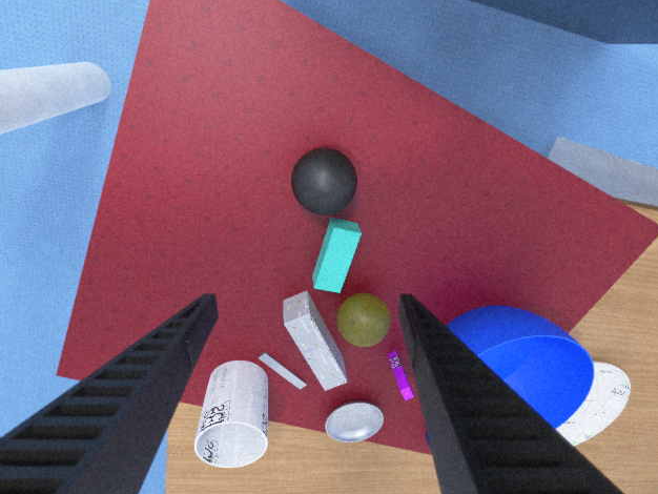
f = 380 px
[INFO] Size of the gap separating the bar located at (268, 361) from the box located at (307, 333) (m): 0.032
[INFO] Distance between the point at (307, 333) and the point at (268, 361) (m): 0.090
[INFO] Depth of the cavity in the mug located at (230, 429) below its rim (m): 0.082
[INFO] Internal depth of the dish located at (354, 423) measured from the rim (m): 0.010
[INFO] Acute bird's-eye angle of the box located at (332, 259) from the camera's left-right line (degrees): 74
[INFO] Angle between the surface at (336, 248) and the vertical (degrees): 90
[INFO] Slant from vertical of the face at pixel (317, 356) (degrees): 90
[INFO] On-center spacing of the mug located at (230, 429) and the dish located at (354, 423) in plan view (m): 0.165
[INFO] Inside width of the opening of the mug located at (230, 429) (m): 0.069
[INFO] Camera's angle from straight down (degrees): 29
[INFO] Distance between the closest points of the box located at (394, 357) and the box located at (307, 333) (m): 0.056
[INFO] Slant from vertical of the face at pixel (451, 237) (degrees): 90
